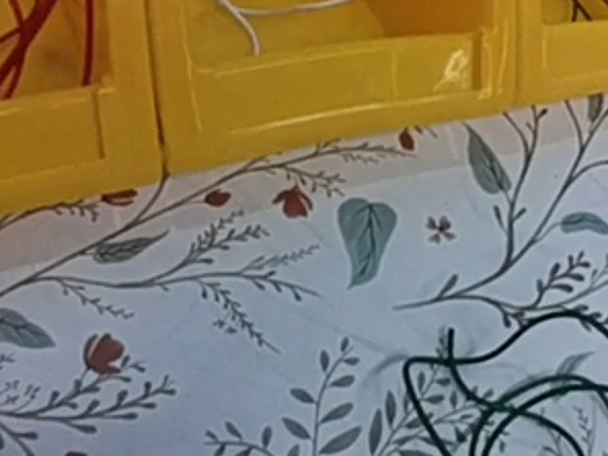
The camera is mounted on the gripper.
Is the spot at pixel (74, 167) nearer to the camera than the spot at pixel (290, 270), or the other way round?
the spot at pixel (74, 167)
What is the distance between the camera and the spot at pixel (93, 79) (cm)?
18.1 centimeters
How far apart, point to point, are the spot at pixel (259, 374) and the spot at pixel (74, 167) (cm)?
7.4 centimeters
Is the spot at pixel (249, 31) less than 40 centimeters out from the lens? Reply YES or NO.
YES
